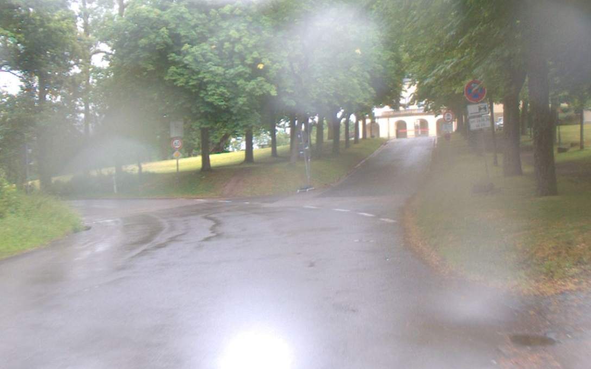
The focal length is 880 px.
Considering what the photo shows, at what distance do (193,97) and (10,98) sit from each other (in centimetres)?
1885

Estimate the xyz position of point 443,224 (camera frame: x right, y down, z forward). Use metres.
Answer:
(3.02, 0.77, 18.18)

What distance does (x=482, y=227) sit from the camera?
15470 mm

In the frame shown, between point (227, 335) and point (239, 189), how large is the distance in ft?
122

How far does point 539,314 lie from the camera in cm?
887

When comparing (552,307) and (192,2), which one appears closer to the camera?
(552,307)

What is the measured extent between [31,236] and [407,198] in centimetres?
1597

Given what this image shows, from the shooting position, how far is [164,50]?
45.4 m

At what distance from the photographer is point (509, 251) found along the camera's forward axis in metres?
12.5

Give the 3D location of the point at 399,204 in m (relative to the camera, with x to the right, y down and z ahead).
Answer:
(3.66, 0.65, 31.27)

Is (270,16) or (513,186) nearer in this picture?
(513,186)

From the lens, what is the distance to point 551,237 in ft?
40.8

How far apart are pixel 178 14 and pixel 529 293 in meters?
37.1

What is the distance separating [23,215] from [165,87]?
64.9ft

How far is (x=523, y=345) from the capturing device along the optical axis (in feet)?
24.9

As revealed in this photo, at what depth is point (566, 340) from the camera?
25.3 feet

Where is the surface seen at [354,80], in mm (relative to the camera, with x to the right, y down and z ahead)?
(3685, -6265, 55197)

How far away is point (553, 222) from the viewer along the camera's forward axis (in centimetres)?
1471

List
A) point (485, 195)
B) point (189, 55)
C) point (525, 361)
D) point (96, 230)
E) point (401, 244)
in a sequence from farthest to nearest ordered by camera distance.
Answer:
point (189, 55), point (96, 230), point (485, 195), point (401, 244), point (525, 361)

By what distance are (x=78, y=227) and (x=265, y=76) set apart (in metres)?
25.1

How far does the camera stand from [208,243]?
19053mm

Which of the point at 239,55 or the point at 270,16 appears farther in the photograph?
the point at 270,16

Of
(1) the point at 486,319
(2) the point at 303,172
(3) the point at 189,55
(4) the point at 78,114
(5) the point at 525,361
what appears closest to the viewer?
(5) the point at 525,361
